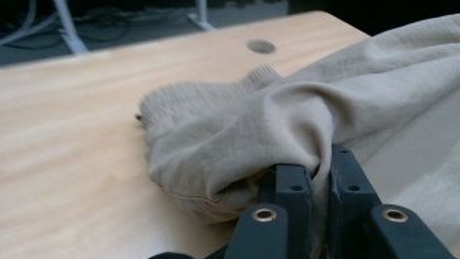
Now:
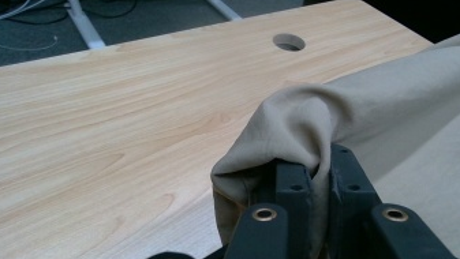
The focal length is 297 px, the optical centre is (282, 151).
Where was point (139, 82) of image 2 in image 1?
[129, 78]
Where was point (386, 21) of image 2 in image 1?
[350, 29]
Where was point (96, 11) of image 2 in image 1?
[90, 36]
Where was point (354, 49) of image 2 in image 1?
[318, 52]
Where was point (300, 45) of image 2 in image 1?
[271, 49]
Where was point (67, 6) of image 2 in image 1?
[62, 31]
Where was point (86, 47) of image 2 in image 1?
hidden
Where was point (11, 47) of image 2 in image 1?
hidden
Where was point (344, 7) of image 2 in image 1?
[313, 19]
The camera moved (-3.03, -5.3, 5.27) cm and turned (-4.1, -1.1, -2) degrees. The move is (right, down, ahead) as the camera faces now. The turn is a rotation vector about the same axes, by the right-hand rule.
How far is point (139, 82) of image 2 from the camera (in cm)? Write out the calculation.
Same point in image 1: (129, 78)
Lens distortion: small
Without the rotation = (129, 78) rotated by (4.1, 1.1, 2) degrees = (136, 51)
Disparity in y = 51 - 82 = -31 px
Pixels from centre = 51 - 151 = -100 px
Depth = (focal length * move down - pixels from centre * move ahead) / disparity = (297 * (-5.3) - (-100) * 5.27) / (-31) = (-1574.1 - (-527)) / (-31) = -1047.1 / (-31) = 33.8 cm
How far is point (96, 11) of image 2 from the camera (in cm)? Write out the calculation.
Same point in image 1: (90, 36)
Lens distortion: small
Without the rotation = (90, 36) rotated by (4.1, 1.1, 2) degrees = (97, 6)
Disparity in y = 6 - 11 = -5 px, too small to triangulate
Depth by eye ≈ 157.3 cm
